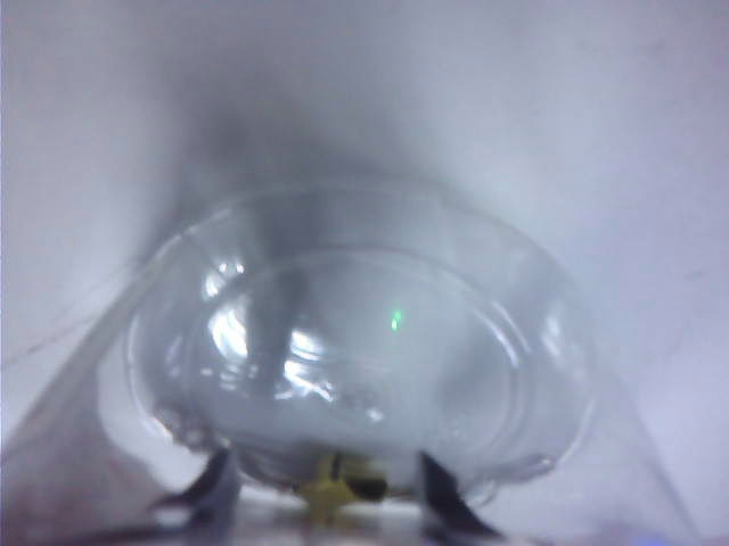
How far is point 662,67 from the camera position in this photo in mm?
68

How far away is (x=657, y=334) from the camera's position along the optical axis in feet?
0.302

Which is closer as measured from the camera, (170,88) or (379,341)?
(170,88)

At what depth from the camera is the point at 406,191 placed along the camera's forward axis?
0.081m

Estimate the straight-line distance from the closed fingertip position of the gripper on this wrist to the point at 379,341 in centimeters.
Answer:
2.8

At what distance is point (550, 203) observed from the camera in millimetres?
79

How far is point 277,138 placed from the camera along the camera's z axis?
76mm

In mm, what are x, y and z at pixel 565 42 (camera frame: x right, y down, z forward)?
(25, -30, 67)

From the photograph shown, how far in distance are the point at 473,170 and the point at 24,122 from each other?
67 millimetres

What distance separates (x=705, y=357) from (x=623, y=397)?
0.053ft

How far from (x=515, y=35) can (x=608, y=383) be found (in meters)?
0.067

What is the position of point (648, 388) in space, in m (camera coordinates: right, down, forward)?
(0.053, 0.022, 0.100)

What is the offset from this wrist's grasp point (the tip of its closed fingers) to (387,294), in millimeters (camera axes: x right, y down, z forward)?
(12, -34, 0)

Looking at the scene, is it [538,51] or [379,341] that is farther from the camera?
[379,341]

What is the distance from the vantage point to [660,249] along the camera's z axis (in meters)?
0.083

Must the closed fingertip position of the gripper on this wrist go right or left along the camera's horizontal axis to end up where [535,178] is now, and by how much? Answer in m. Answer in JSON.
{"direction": "right", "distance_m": 0.033}

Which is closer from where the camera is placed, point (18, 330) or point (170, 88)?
point (170, 88)

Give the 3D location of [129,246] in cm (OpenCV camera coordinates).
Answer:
(-4.3, -0.5, 9.0)

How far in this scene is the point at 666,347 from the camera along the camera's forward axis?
0.094m

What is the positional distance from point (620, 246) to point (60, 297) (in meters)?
0.099

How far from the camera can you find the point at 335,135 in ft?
0.248

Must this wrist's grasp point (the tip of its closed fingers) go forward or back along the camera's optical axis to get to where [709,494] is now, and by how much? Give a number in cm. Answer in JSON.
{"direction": "forward", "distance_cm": 2.4}

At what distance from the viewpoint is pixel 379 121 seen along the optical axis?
7.4 cm

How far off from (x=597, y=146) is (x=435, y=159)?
23 millimetres

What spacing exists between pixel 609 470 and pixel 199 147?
106 millimetres
